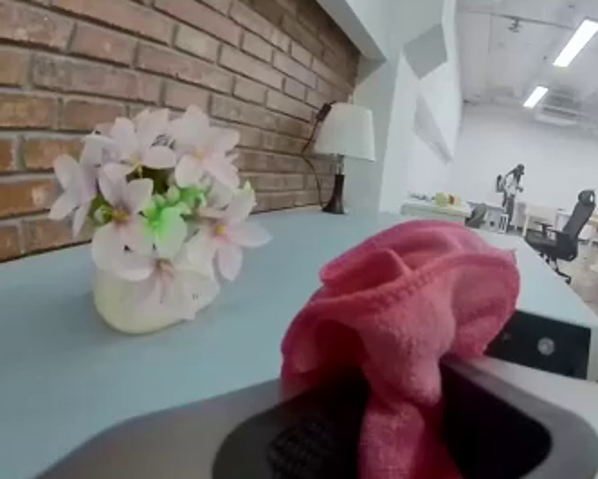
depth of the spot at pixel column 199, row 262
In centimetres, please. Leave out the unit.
20.1
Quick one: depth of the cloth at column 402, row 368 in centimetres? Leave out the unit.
8.4
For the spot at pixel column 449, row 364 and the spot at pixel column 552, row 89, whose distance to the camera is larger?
spot at pixel column 552, row 89
